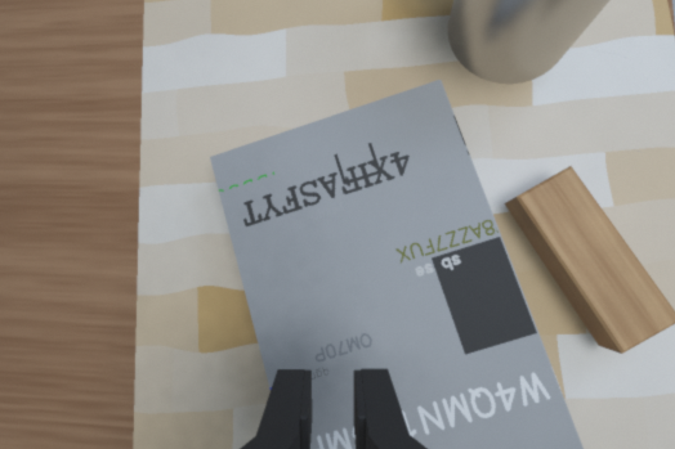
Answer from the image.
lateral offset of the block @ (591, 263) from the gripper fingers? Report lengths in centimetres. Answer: 12.6 cm right, more or less.
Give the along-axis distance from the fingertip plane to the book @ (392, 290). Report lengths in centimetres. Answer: 8.5 cm or so.
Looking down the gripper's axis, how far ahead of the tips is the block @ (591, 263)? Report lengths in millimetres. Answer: Still 77 mm.
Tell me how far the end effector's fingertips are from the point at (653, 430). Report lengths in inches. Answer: approx 7.4 in
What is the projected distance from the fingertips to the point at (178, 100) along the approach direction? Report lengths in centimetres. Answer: The point at (178, 100) is 16.4 cm ahead.
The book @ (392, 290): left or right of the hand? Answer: Right.
